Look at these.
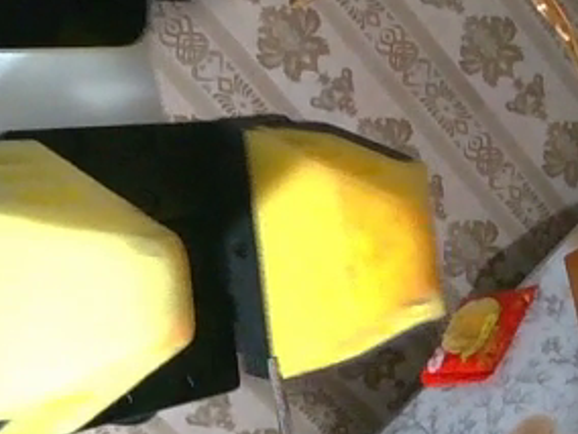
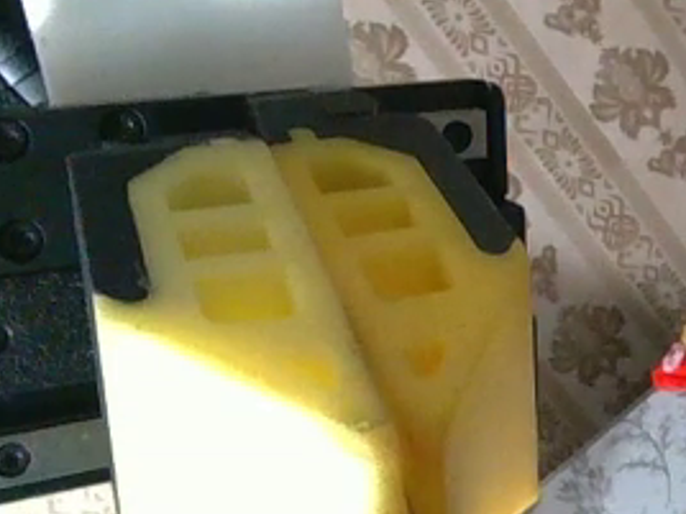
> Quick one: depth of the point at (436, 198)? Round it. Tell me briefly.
It's about 13 cm away.
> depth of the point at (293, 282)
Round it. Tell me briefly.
It's about 11 cm away.
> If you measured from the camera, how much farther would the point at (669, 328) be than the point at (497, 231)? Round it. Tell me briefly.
Roughly 64 cm.
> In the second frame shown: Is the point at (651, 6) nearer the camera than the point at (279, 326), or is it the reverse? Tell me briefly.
Pretty sure it's the point at (279, 326).
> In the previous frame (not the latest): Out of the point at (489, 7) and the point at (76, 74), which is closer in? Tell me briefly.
Closer: the point at (76, 74)
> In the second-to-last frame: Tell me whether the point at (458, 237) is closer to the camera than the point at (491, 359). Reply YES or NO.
NO
